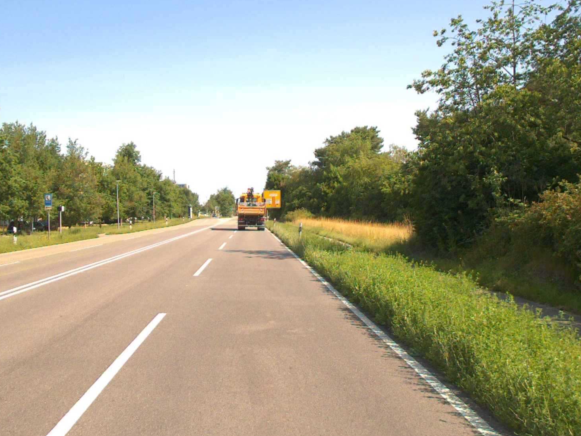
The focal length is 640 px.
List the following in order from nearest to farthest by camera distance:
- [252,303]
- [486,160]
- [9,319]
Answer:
[9,319]
[252,303]
[486,160]

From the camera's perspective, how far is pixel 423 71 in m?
20.8

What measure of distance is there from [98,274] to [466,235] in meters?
11.9

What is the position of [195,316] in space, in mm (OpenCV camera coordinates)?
(-1410, 1396, 9463)

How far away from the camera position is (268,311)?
10.2 m

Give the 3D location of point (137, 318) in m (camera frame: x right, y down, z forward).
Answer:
(-2.25, 1.40, 9.31)

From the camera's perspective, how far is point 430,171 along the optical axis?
22298mm

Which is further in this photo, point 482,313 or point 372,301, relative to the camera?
point 372,301

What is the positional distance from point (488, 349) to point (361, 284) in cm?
562

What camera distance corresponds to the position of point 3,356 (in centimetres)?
683

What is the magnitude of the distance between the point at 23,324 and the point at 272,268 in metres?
9.97

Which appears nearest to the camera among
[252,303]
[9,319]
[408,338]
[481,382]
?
[481,382]

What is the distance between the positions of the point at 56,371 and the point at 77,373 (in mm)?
219

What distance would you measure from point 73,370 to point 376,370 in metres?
3.01

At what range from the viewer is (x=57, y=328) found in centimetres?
833

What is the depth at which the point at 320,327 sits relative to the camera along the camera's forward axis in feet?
28.8

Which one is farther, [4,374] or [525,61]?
[525,61]

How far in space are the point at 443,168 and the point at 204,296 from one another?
11.2 meters

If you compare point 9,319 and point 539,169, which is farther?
point 539,169

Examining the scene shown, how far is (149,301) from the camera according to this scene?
11004 millimetres

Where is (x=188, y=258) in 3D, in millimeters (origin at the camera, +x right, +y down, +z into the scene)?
(-3466, 1318, 21543)

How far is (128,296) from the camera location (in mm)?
11675

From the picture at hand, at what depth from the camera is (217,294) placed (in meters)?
12.3
